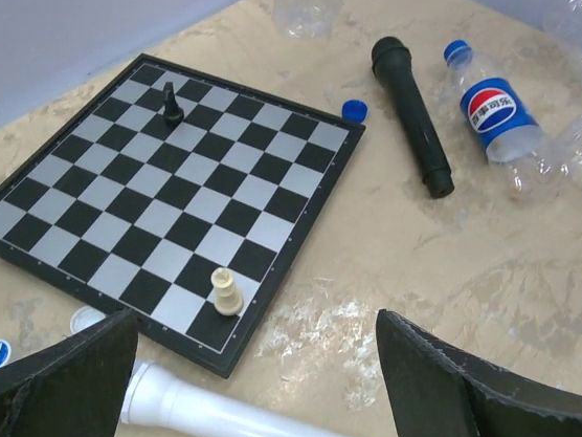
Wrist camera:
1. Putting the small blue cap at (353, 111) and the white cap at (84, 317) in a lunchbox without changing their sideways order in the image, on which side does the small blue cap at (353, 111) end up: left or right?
right
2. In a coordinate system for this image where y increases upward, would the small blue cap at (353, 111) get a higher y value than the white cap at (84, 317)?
yes
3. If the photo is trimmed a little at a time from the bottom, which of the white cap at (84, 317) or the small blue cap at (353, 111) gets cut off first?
the white cap
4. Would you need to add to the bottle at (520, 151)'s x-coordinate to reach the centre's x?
no
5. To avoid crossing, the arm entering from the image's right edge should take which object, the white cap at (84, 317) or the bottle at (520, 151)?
the bottle
